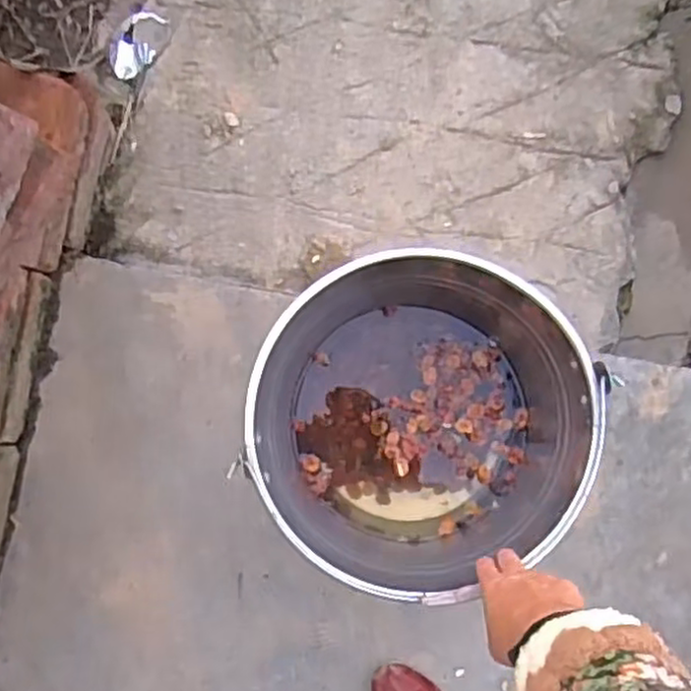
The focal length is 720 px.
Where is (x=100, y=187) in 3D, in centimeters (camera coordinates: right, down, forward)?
(-35.6, -23.0, 105.1)

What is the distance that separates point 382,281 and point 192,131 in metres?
0.42

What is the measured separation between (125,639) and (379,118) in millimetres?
796

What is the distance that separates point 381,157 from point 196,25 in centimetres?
34.9

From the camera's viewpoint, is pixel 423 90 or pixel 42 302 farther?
pixel 423 90

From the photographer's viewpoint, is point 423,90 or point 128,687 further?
point 423,90

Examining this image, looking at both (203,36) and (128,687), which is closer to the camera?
(128,687)

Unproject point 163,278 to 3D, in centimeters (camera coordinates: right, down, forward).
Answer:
(-24.6, -9.1, 98.0)

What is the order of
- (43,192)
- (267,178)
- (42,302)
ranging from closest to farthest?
(43,192), (42,302), (267,178)

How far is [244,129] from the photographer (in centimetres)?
105.8

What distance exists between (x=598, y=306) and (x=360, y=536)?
510 mm

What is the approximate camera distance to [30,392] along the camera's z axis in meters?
0.95

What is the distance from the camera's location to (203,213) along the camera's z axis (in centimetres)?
104.2

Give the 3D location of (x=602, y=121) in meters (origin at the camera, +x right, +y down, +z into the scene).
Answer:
(0.394, -0.343, 1.106)

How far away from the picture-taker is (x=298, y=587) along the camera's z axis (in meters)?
0.93

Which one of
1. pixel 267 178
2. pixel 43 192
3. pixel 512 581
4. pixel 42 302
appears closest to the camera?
pixel 512 581

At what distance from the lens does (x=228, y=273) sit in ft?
3.35

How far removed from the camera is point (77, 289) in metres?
0.97

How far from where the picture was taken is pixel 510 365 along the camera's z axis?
32.45 inches

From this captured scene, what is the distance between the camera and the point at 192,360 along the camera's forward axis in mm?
971

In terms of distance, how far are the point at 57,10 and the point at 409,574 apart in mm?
992

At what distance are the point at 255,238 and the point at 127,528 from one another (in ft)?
1.42

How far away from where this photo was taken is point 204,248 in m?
1.03
